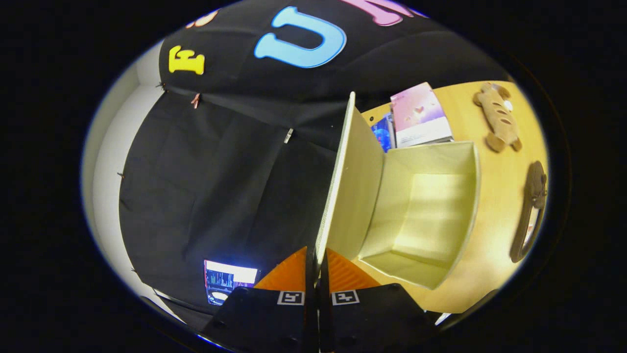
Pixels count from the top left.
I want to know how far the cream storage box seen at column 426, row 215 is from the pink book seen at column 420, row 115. 30.2 centimetres.
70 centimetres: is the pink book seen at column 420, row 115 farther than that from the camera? No.
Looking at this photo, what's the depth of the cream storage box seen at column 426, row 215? 32.3 centimetres.
